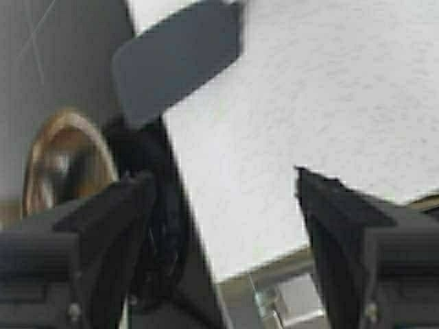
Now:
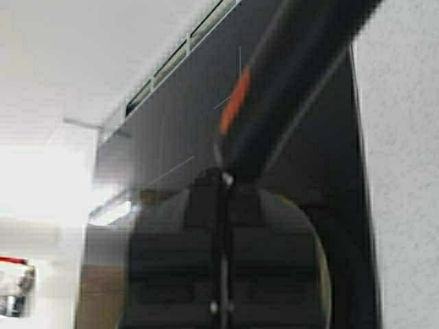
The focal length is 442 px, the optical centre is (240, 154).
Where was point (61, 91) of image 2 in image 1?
out of view
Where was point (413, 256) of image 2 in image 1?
[202, 127]
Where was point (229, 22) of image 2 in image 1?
out of view
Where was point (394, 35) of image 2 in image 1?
out of view
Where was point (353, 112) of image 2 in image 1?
[129, 19]
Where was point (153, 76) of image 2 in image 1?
out of view
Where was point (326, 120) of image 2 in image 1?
[108, 35]
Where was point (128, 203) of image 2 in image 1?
out of view
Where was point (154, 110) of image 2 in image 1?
out of view
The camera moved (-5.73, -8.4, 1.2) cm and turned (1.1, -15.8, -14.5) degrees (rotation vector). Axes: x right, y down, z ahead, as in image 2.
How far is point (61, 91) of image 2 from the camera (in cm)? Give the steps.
In image 1: out of view, so can't triangulate
Depth by eye ~ 95.7 cm
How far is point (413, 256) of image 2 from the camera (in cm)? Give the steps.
In image 1: (202, 127)
Lens distortion: small
With the camera's turn undone = (202, 127) rotated by (-1.1, 15.8, 14.5) degrees = (331, 142)
Parallax in y = 142 - 256 = -114 px
Pixels from centre = 142 - 154 = -12 px
Depth = (focal length * move down - pixels from centre * move ahead) / parallax = (442 * (-8.4) - (-12) * 1.2) / (-114) = (-3712.8 - (-14.4)) / (-114) = -3698.4 / (-114) = 32.4 cm
